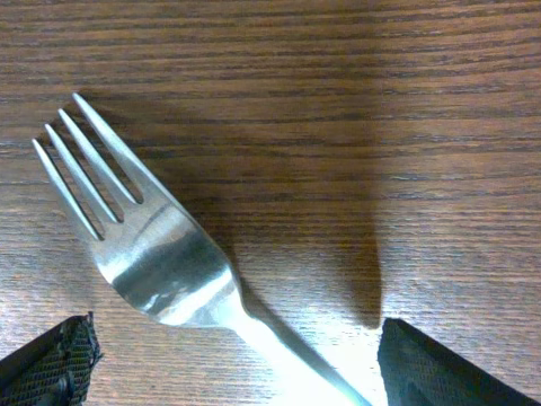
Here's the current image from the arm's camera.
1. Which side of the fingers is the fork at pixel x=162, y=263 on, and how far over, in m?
0.019 m left
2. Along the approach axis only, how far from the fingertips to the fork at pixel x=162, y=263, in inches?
0.4 in
